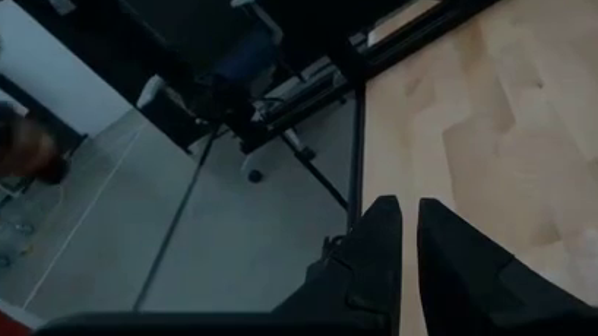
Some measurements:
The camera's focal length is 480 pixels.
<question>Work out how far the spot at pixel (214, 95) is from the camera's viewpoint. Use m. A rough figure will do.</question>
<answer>Depth: 0.85 meters.</answer>
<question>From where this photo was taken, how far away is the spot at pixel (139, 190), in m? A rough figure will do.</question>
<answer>That's 3.95 meters.</answer>
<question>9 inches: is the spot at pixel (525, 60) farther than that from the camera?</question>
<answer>yep</answer>
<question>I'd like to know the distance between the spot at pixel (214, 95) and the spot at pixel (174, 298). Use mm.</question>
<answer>That's roughly 1746 millimeters.</answer>
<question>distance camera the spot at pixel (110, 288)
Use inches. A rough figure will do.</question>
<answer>The depth is 117 inches.</answer>
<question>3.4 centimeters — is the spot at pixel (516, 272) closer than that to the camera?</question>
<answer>nope</answer>
